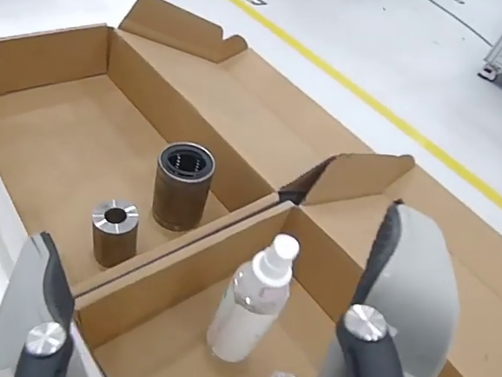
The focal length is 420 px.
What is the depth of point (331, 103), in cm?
188.3
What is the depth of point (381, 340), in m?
0.086
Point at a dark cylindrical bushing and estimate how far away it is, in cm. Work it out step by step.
Position in the image: (184, 175)
Edges: (155, 182), (208, 191)
Apparent span = √((208 - 155)² + (191 - 182)²) = 54 px
Physical span ≈ 4.8 cm
Depth = focal length · physical span / apparent span = 420 · 4.8 / 54 = 37.3 cm
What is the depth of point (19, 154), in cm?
43.4
